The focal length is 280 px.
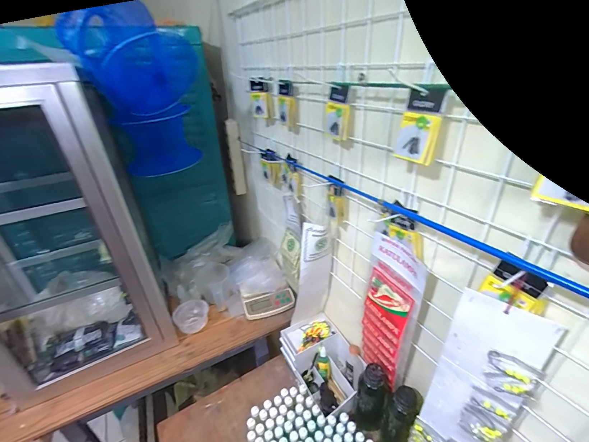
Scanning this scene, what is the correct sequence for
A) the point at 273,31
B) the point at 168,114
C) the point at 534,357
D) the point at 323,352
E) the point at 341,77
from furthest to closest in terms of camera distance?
1. the point at 323,352
2. the point at 168,114
3. the point at 273,31
4. the point at 341,77
5. the point at 534,357

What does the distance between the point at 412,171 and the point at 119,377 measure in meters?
0.84

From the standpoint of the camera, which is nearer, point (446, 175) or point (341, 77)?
point (446, 175)

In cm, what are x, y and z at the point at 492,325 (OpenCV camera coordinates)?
(24.6, 13.0, 35.3)

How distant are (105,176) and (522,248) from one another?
95.0cm

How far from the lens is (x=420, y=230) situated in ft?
1.44

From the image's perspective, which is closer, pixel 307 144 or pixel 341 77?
pixel 341 77

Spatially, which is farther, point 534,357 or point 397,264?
point 397,264

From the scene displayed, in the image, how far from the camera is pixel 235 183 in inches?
40.59

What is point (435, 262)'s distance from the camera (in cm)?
44.6

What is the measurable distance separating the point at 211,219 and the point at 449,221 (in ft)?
2.97

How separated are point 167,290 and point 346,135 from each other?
76.3cm

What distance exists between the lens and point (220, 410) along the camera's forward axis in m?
0.72

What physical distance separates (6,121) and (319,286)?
2.723ft

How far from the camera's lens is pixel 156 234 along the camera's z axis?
108.8 cm

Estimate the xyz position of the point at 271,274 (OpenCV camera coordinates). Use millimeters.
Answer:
(-76, 176, 932)

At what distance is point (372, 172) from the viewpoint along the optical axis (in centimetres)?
49.7

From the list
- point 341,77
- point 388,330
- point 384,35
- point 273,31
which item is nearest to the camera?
point 384,35

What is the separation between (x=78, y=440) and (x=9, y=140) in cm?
76.9

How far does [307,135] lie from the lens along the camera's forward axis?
63.2 cm

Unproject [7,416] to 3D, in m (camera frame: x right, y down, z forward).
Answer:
(-0.665, 0.454, 0.655)

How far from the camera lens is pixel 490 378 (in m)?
0.37

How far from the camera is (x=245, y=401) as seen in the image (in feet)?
2.40
